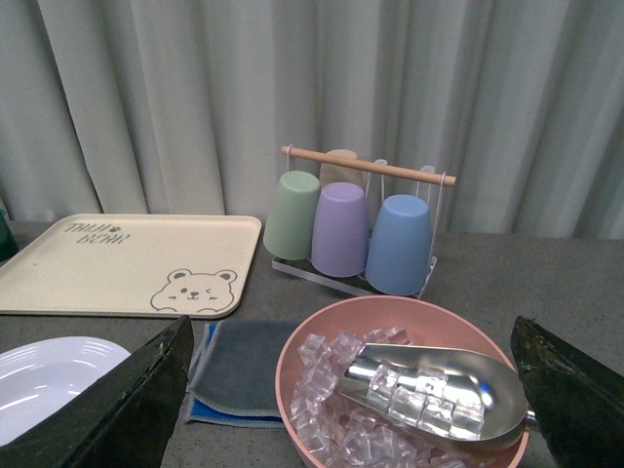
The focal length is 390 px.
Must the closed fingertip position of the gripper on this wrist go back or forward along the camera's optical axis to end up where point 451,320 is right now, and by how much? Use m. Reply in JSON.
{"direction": "forward", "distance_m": 0.274}

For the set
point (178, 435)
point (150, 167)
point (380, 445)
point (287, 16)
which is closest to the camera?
point (380, 445)

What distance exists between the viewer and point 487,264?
0.629 m

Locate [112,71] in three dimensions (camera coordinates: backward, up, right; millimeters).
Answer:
(-605, 263, -314)

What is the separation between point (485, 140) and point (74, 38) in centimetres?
66.2

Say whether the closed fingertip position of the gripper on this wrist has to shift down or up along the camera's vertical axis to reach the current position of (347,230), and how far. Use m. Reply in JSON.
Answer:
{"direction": "up", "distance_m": 0.033}

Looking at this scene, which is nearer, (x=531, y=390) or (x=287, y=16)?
(x=531, y=390)

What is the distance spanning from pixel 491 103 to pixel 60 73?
681 mm

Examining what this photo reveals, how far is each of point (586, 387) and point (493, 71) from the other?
25.81 inches

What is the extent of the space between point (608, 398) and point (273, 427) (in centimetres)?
35.8

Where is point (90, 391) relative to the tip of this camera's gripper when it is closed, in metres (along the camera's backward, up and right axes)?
(0.029, -0.006, -0.049)

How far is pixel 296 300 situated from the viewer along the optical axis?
554 millimetres

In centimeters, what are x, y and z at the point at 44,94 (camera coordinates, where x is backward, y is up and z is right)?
(-61.4, 23.1, -42.8)

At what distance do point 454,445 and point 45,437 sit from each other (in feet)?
0.936

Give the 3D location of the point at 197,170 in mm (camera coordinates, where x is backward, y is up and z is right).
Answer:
(-678, 120, -201)

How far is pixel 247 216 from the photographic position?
2.400ft

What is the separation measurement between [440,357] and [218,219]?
51.1cm

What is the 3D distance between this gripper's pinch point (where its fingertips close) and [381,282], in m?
0.387

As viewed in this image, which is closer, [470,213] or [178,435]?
[178,435]

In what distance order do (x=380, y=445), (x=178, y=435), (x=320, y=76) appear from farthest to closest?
(x=320, y=76) > (x=178, y=435) > (x=380, y=445)

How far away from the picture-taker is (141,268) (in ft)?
2.009

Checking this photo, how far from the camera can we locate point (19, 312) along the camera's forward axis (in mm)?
523

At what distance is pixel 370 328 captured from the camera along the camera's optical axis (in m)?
0.406

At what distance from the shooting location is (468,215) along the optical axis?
0.734m

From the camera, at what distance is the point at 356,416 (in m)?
0.335

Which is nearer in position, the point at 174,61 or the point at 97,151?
the point at 174,61

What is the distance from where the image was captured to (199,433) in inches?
14.88
